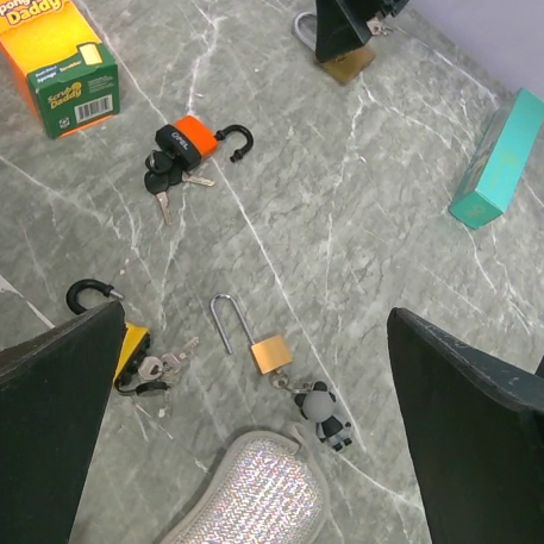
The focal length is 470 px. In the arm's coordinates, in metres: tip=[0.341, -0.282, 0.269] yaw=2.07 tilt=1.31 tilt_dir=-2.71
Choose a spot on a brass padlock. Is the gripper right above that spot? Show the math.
Brass padlock: at (270, 352)
Going straight down, the gripper lands at: (186, 408)
Gap right in the picture ≈ 0.066 m
Gap up in the picture ≈ 0.046 m
Picture right, in the arm's axes = (cos(yaw), sin(yaw)) = (cos(2.07), sin(2.07)) = (-0.479, 0.878)
Picture up, in the arm's axes = (-sin(yaw), cos(yaw)) = (-0.878, -0.479)
Move = gap right × picture right + gap up × picture up = 0.066 × (-0.479, 0.878) + 0.046 × (-0.878, -0.479) = (-0.072, 0.036) m
Goal = tip + move = (0.341, -0.282) + (-0.072, 0.036) = (0.269, -0.246) m
Distance to move = √((-0.072)² + 0.036²) = 0.080 m
Lined up (within 0.02 m)? 0.080 ≥ 0.02, so no
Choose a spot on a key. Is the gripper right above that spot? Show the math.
Key: at (157, 183)
Going straight down, the gripper lands at: (186, 408)
Gap right in the picture ≈ -0.045 m
Gap up in the picture ≈ 0.194 m
Picture right, in the arm's axes = (cos(yaw), sin(yaw)) = (cos(2.07), sin(2.07)) = (-0.479, 0.878)
Picture up, in the arm's axes = (-sin(yaw), cos(yaw)) = (-0.878, -0.479)
Move = gap right × picture right + gap up × picture up = -0.045 × (-0.479, 0.878) + 0.194 × (-0.878, -0.479) = (-0.149, -0.132) m
Goal = tip + move = (0.341, -0.282) + (-0.149, -0.132) = (0.192, -0.414) m
Distance to move = √((-0.149)² + (-0.132)²) = 0.199 m
Lined up (within 0.02 m)? 0.199 ≥ 0.02, so no
